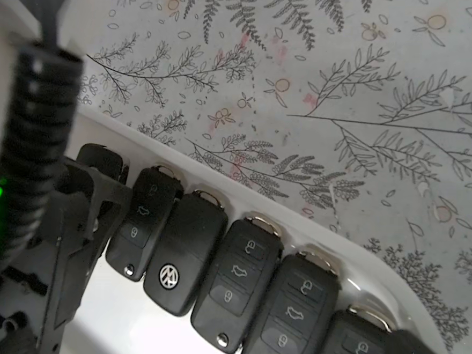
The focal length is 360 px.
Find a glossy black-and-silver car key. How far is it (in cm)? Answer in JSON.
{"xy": [198, 221], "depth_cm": 21.2}
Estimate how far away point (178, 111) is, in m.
0.25
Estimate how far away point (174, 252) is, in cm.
21.2
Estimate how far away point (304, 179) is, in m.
0.21
